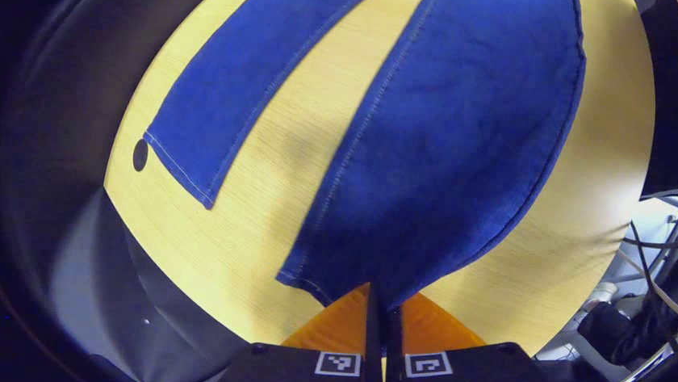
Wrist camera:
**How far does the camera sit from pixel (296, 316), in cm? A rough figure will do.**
22

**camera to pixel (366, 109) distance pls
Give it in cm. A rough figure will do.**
20

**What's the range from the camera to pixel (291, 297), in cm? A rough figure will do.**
22

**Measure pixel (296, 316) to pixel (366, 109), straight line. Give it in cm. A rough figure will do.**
22

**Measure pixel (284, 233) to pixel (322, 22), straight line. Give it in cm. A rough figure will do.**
24

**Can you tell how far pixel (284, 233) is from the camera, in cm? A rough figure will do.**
22

